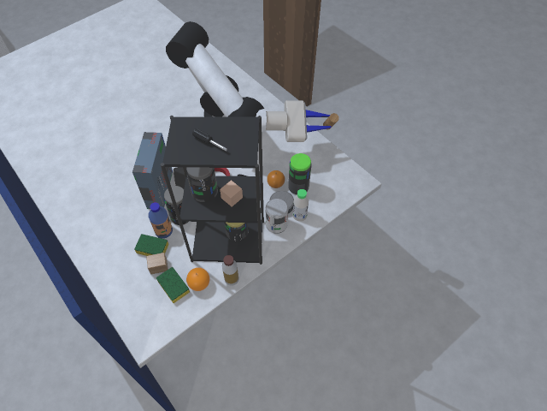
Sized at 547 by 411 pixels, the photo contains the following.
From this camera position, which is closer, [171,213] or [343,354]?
[171,213]

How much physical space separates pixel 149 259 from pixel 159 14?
139.2 centimetres

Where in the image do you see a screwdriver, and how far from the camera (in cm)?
(205, 138), 112.1 cm

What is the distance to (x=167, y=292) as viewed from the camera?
1432mm

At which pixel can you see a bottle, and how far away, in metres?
(230, 271), 1.395 metres

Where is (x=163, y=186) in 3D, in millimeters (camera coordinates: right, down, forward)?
(-387, -68, 1616)

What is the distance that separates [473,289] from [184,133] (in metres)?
1.84

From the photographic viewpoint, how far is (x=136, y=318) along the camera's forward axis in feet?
4.64

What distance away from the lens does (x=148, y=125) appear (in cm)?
186.2

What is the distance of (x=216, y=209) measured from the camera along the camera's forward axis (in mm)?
1328

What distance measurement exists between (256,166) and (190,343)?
1.41 meters

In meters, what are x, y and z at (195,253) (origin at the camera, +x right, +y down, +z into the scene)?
(-0.260, 0.160, 1.528)

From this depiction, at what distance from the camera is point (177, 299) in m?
1.44

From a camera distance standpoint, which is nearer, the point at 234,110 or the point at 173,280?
the point at 173,280

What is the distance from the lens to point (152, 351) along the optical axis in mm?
1358

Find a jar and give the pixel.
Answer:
[202,183]

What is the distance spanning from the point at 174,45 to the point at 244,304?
1.31m

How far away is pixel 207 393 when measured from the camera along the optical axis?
210.3cm

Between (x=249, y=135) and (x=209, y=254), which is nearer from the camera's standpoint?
(x=249, y=135)

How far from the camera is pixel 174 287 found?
56.77 inches
